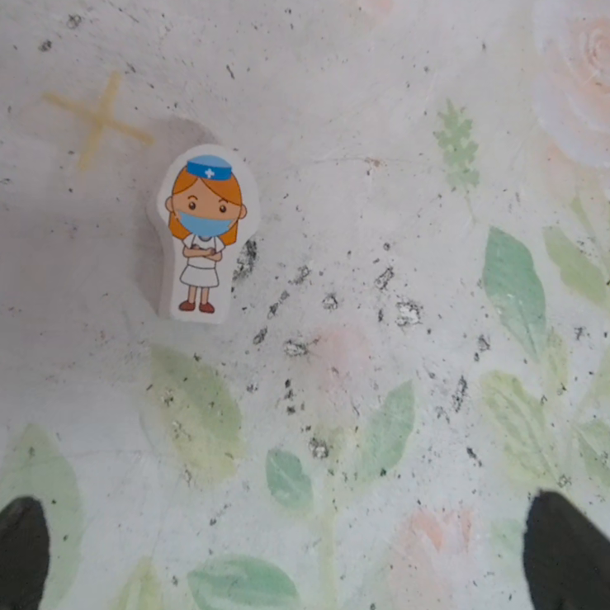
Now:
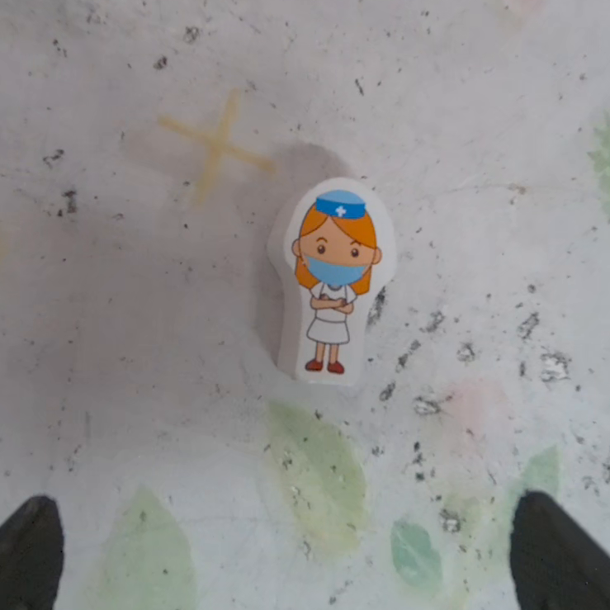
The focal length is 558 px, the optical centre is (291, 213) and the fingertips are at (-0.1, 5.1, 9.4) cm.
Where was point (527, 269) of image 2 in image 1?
[383, 230]
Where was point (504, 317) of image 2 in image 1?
[363, 271]
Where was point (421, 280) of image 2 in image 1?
[288, 239]
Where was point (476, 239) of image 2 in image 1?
[337, 204]
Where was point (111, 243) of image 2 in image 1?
out of view
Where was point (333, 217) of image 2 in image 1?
[202, 178]
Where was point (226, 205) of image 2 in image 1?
[109, 172]
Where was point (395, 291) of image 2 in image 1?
[265, 249]
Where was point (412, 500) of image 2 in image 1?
[284, 431]
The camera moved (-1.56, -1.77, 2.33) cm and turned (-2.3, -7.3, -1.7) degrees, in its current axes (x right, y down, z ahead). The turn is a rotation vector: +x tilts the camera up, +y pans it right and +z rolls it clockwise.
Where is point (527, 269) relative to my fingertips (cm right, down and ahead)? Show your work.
Match in image 1: (383, 230)
Lens distortion: small
With the camera's turn undone = (383, 230) rotated by (2.3, 7.3, 1.7) degrees = (458, 212)
Disparity in x = 458 - 527 = -69 px
Pixels from centre = 458 - 291 = 167 px
Depth = (focal length * move right - pixels from centre * move ahead) / disparity = (558 * (-1.56) - 167 * 2.33) / (-69) = (-870.48 - 389.11) / (-69) = -1259.59 / (-69) = 18.3 cm
Right of the camera = (x - centre x) * depth / focal length = (527 - 291) * 18.3 / 558 = 7.7 cm
Down from the camera = (y - centre y) * depth / focal length = (269 - 213) * 18.3 / 558 = 1.8 cm
From the fingertips = (right, down, depth) - fingertips = (7.7, 1.8, 18.3) - (-0.1, 5.1, 9.4) = (7.8, -3.3, 8.9) cm
Between the fingers? no
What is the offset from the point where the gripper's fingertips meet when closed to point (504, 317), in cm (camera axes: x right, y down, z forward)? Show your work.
Match in image 1: (363, 271)
Lens distortion: small
With the camera's turn undone = (363, 271) rotated by (2.3, 7.3, 1.7) degrees = (435, 253)
Disparity in x = 435 - 504 = -69 px
Pixels from centre = 435 - 291 = 144 px
Depth = (focal length * move right - pixels from centre * move ahead) / disparity = (558 * (-1.56) - 144 * 2.33) / (-69) = (-870.48 - 335.52) / (-69) = -1206 / (-69) = 17.5 cm
Right of the camera: about 6.7 cm
Down from the camera: about 3.1 cm
From the fingertips = (right, down, depth) - fingertips = (6.7, 3.1, 17.5) - (-0.1, 5.1, 9.4) = (6.8, -2.0, 8.1) cm
Between the fingers? no
